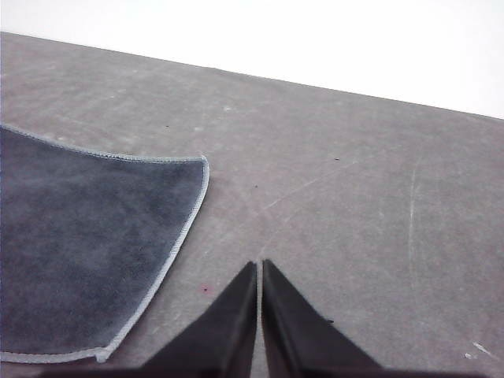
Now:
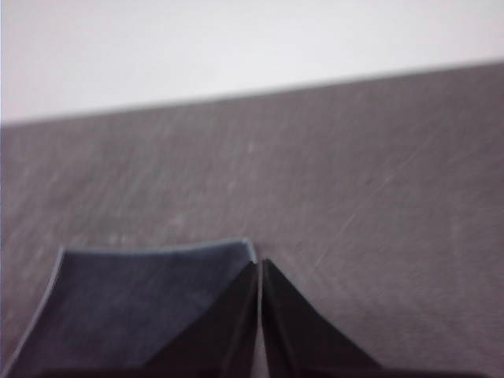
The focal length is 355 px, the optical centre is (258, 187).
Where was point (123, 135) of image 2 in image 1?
[94, 67]
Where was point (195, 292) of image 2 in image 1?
[130, 197]
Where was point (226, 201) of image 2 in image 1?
[188, 138]
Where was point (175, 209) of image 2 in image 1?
[130, 131]
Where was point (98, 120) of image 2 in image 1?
[71, 50]
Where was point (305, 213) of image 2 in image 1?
[269, 165]
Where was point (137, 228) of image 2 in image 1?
[81, 134]
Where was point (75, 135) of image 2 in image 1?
[41, 54]
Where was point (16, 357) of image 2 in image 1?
out of view
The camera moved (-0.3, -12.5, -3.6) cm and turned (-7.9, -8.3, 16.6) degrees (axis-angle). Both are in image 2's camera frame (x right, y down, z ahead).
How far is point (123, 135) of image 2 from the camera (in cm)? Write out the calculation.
Same point in image 1: (94, 67)
Lens distortion: small
Corrected for the turn = (94, 67) rotated by (7.9, 8.3, -16.6) degrees = (113, 65)
Disparity in y = 65 - 135 = -70 px
Pixels from centre = 65 - 187 = -122 px
Depth = (focal length · move down - pixels from centre · move ahead) / disparity = (355 · (-12.5) - (-122) · (-3.6)) / (-70) = (-4437.5 - 439.2) / (-70) = -4876.7 / (-70) = 69.7 cm
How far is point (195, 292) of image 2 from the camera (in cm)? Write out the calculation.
Same point in image 1: (130, 197)
Lens distortion: small
Corrected for the turn = (130, 197) rotated by (7.9, 8.3, -16.6) degrees = (186, 177)
Disparity in y = 177 - 292 = -115 px
Pixels from centre = 177 - 187 = -10 px
Depth = (focal length · move down - pixels from centre · move ahead) / disparity = (355 · (-12.5) - (-10) · (-3.6)) / (-115) = (-4437.5 - 36) / (-115) = -4473.5 / (-115) = 38.9 cm
